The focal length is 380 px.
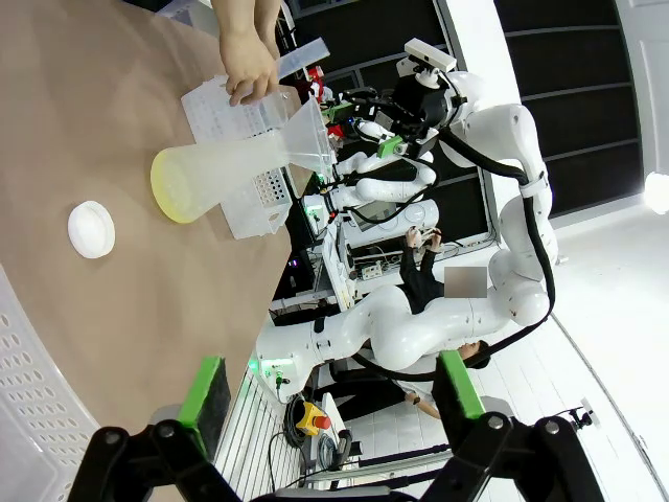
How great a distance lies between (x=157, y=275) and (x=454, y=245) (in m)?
4.758

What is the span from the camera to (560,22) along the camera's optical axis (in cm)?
320.2

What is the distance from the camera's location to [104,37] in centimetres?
35.6

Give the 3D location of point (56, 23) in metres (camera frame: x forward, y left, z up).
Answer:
(0.269, 0.296, 0.251)

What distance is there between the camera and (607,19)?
10.015 ft

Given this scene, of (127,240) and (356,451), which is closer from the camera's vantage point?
(127,240)

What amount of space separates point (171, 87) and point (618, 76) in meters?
5.171

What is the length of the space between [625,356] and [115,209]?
3.275 meters

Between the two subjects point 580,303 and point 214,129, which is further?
point 580,303

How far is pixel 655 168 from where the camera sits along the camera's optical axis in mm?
3736

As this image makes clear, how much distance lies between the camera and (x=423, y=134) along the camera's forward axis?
0.529 meters

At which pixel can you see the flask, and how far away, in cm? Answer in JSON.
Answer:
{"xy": [225, 174], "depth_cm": 43.2}

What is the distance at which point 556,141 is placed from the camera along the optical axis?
3.873 metres

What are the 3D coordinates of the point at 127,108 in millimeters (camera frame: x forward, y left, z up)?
(398, 256, 186)

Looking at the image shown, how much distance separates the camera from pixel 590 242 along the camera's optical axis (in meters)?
3.785

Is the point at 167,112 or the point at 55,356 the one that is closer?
the point at 55,356

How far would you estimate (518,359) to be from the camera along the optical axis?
284.3 cm

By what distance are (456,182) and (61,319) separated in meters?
4.638
